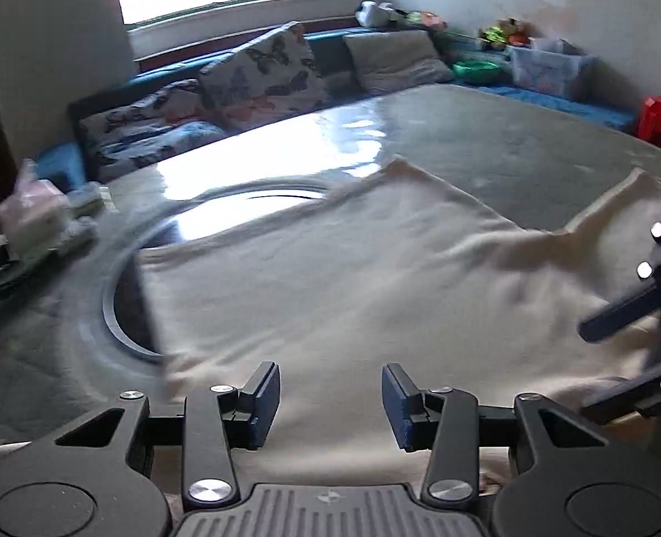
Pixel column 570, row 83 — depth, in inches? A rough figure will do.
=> It's about 67 inches away.
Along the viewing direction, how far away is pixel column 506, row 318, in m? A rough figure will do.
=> Maybe 0.23 meters.
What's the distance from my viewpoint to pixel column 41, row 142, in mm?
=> I'd estimate 1632 millimeters.
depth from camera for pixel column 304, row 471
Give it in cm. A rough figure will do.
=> 17 centimeters from the camera.
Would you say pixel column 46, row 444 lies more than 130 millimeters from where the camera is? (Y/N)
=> N
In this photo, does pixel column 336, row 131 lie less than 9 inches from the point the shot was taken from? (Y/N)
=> N
